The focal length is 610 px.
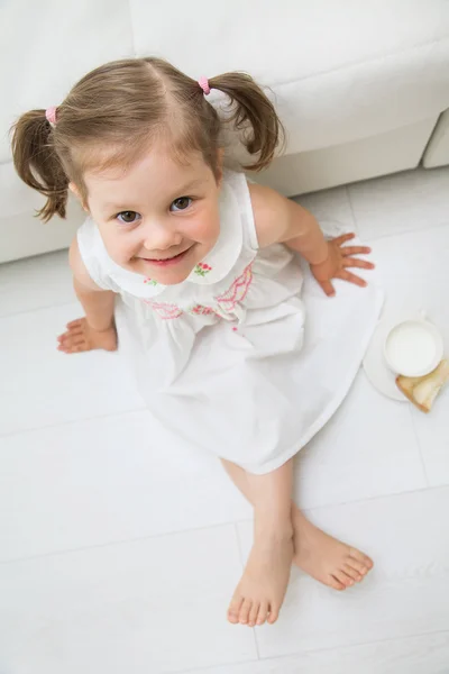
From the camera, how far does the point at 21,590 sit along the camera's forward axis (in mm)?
1158

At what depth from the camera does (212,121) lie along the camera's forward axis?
0.74m

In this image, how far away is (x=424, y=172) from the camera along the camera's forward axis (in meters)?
1.20

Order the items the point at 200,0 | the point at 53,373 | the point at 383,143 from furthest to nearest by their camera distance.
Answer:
1. the point at 53,373
2. the point at 383,143
3. the point at 200,0

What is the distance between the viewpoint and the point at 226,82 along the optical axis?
2.38 ft

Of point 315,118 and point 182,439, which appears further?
point 182,439

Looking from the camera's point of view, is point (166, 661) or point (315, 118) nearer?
point (315, 118)

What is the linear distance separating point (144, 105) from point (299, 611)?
34.1 inches

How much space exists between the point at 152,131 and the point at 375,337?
2.06ft

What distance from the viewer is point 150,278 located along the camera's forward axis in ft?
2.60

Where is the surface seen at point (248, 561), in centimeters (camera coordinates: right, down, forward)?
(4, 39, 107)

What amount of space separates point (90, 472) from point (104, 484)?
4 cm

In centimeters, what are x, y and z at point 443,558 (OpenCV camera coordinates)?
(38, 39, 107)

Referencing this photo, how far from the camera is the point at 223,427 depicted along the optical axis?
1.06 meters

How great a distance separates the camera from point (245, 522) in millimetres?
1127

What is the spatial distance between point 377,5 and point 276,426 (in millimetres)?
637

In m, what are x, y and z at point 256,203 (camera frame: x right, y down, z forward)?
(0.05, -0.19, 0.87)

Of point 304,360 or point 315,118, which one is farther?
point 304,360

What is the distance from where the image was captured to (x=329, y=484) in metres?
1.12

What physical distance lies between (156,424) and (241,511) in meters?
0.23

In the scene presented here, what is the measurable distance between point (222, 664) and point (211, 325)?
0.60 metres

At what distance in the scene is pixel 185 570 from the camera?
112 cm

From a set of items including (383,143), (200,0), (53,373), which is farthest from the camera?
(53,373)
